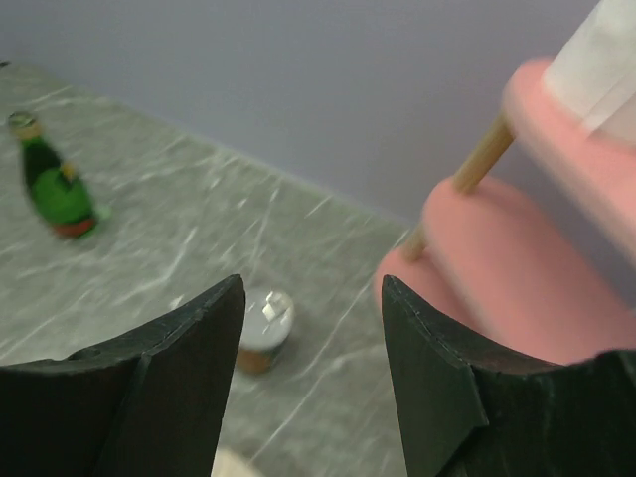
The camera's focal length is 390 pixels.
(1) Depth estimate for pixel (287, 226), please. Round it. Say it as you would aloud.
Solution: Sixty-four centimetres.
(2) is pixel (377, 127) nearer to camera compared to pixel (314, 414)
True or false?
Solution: False.
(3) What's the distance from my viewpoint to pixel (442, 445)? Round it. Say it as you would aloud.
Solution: Seven centimetres.
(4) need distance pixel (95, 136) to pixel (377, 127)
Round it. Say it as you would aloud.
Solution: Forty-seven centimetres.
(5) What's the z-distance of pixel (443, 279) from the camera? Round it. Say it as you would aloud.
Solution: Sixty-one centimetres.
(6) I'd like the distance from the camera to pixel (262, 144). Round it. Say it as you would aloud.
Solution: Sixty-six centimetres.
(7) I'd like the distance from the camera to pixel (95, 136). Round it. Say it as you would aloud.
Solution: Sixty-five centimetres.
